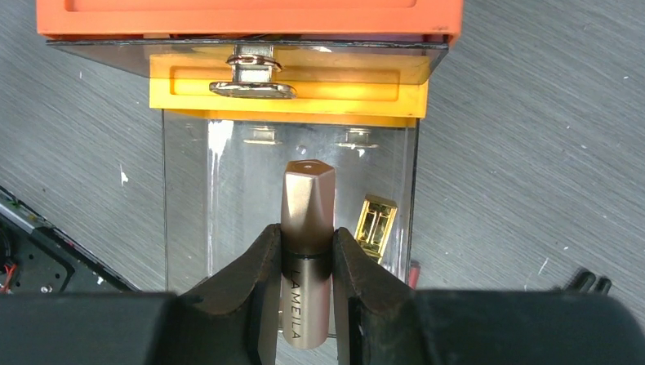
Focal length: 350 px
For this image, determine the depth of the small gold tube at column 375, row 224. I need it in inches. Approximately 9.7 in.
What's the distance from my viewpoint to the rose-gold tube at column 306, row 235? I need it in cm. Roughly 12.9 cm.
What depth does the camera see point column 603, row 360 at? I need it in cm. 3.0 cm, roughly.
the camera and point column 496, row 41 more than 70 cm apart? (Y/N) N.
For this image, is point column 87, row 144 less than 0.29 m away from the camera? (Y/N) N.
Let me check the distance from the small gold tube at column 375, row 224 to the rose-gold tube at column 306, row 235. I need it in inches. About 4.9 in, straight-line.
